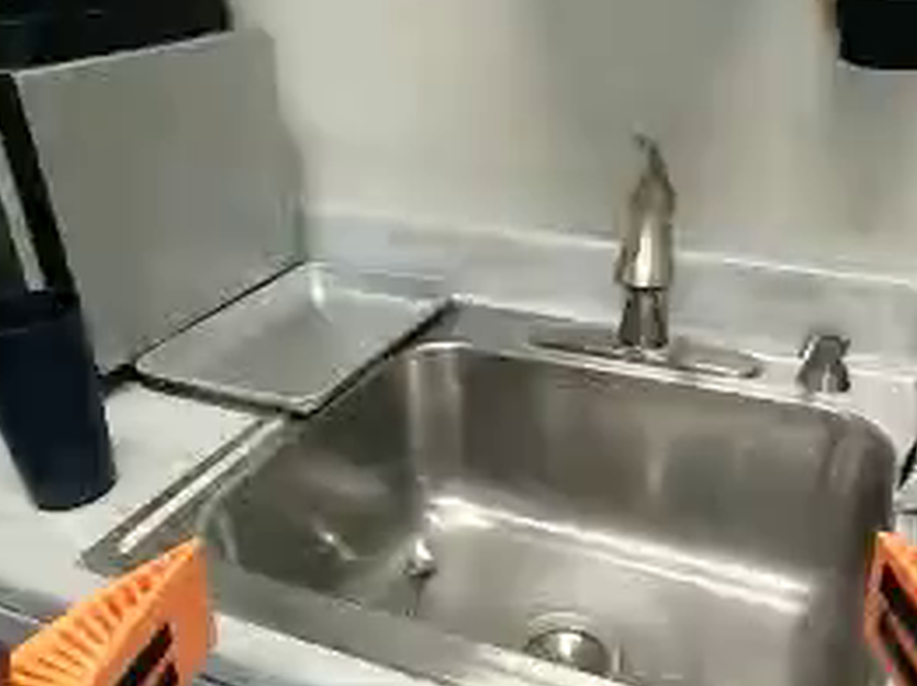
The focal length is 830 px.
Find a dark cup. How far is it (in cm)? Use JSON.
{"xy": [29, 355], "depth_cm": 60.2}
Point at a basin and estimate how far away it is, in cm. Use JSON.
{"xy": [628, 526], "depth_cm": 91.1}
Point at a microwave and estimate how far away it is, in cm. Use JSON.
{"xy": [124, 180], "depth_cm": 79.4}
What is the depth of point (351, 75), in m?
1.005
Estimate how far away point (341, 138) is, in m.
1.048
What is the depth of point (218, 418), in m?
0.797
